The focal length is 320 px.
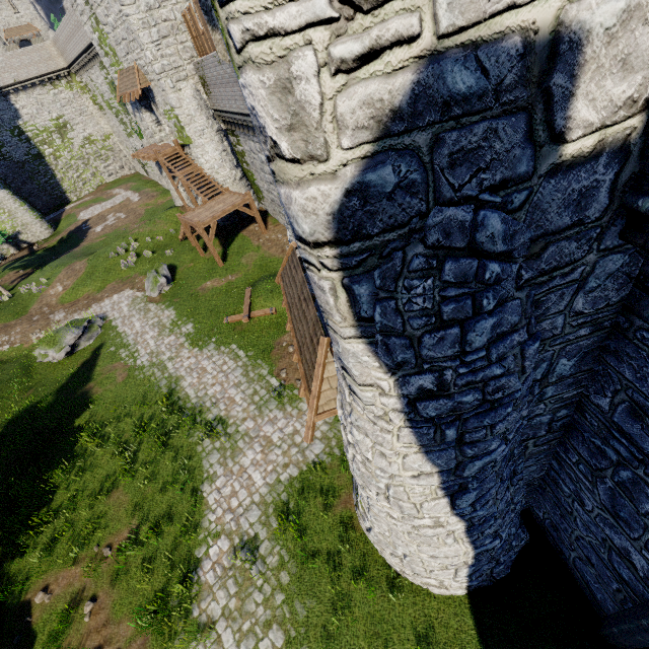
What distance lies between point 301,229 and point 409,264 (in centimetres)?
91

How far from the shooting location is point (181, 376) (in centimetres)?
1543

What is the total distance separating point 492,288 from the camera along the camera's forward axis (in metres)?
2.91

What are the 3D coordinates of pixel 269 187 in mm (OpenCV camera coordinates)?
(-3659, -9097, 21484)

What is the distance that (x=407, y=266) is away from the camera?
2.64 m

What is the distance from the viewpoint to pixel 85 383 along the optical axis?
1681 centimetres

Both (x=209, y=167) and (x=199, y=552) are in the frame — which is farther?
(x=209, y=167)

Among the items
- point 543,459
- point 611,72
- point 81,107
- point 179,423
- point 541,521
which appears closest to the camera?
point 611,72

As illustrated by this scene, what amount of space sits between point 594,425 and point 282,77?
602 centimetres

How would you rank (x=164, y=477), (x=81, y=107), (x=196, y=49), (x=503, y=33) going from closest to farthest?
(x=503, y=33), (x=164, y=477), (x=196, y=49), (x=81, y=107)

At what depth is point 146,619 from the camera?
337 inches

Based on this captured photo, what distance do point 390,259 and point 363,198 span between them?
1.85 ft

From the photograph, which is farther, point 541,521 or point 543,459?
point 541,521

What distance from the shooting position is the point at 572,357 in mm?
4199

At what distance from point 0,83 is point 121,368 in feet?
149

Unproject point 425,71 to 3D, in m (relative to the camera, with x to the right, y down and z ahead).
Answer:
(0.58, -1.46, 1.87)

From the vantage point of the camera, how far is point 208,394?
14117 millimetres

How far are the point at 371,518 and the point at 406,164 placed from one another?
6.95m

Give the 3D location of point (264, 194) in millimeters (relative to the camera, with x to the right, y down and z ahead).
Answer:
(-4413, -9531, 23734)

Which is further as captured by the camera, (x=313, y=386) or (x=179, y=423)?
(x=179, y=423)

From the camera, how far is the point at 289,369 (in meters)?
13.9

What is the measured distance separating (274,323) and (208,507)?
8.47m

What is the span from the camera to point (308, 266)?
287 centimetres
